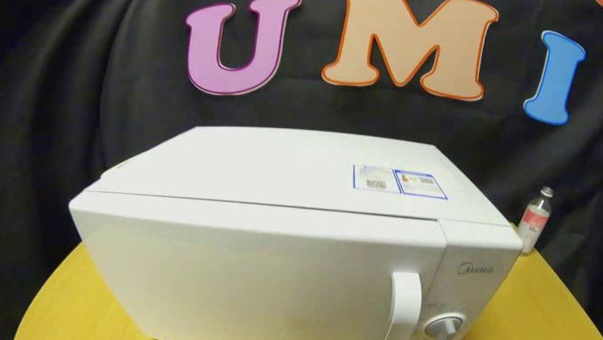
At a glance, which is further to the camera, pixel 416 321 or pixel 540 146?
pixel 540 146

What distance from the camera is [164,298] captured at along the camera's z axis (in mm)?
224

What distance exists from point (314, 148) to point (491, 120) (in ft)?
1.490

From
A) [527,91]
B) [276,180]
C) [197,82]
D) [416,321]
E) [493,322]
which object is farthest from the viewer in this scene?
[197,82]

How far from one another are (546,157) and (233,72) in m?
0.786

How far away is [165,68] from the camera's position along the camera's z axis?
67.3 centimetres

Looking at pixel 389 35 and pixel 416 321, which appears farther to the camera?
pixel 389 35

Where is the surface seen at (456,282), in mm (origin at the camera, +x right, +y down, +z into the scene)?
(118, 95, 173)

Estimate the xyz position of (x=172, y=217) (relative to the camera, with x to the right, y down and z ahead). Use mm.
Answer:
(-95, 33, 185)

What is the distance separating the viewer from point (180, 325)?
0.242 meters

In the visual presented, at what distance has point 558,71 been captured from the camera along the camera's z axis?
1.392ft

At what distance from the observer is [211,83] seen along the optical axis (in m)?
0.657

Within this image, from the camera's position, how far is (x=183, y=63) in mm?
661

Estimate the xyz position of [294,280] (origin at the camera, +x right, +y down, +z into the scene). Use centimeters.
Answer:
(-0.8, 9.0, 18.9)

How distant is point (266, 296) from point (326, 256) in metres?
0.069

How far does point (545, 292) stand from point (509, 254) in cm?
40.2

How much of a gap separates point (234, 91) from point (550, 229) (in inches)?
38.39

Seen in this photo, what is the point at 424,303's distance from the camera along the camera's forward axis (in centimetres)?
18.4

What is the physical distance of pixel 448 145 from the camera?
57.1cm

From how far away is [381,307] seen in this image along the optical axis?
0.619 feet

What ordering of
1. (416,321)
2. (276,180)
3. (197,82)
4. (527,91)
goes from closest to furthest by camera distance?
(416,321) → (276,180) → (527,91) → (197,82)

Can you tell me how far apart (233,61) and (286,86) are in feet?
0.533

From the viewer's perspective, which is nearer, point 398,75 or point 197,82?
point 398,75
